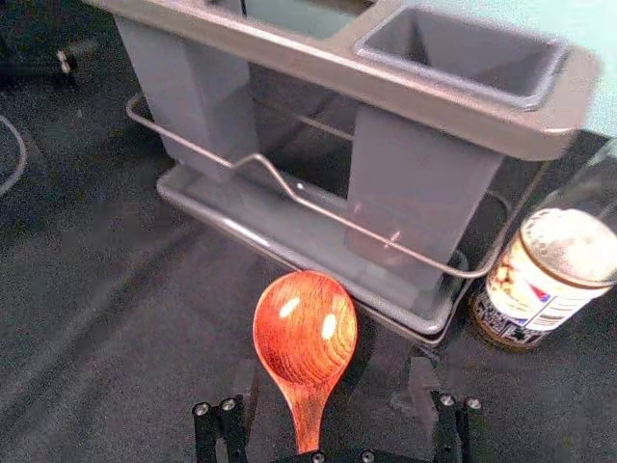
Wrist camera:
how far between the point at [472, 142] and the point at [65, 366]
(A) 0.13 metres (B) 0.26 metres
(B) 0.26 metres
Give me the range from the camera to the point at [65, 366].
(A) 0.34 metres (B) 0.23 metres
(B) 0.23 metres
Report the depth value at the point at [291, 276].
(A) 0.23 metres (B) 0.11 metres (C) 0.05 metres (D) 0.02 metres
(A) 0.23 metres
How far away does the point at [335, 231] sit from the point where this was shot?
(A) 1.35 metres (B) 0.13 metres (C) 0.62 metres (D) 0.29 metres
(D) 0.29 metres
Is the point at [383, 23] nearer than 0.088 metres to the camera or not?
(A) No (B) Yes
(A) No
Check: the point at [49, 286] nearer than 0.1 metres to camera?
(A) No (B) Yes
(A) No
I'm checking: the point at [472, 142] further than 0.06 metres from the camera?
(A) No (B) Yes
(B) Yes
